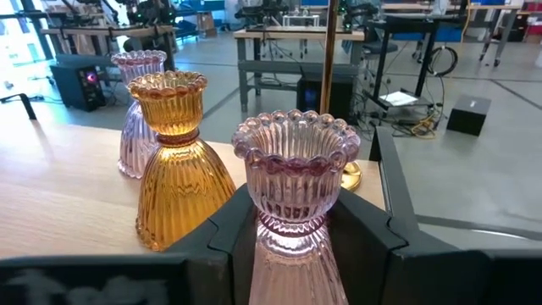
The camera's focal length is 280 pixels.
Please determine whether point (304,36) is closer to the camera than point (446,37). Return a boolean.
true
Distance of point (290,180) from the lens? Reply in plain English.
Somewhere near 0.08 meters.
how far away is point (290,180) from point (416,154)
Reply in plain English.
Around 2.47 meters.
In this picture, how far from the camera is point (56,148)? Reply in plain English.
Roughly 0.26 meters from the viewpoint.
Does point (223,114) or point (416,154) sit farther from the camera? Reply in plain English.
Point (223,114) lies farther out.
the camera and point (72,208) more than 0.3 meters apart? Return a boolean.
false
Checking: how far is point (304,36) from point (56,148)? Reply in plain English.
My estimate is 2.55 meters.
